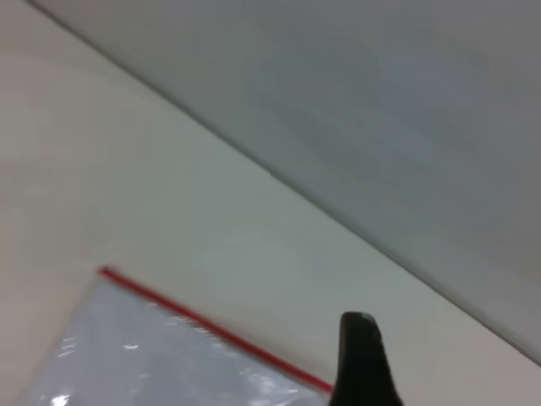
Tell me: pixel <68, 243> or pixel <509, 63>, which is nearer the camera? -> Pixel <509, 63>.
What's the 3D distance pixel <68, 243> to pixel <509, 63>? -> Around 542 mm.
Would you say the grey wall at <380, 101> lies more than 400 mm from where the camera is? -> Yes.
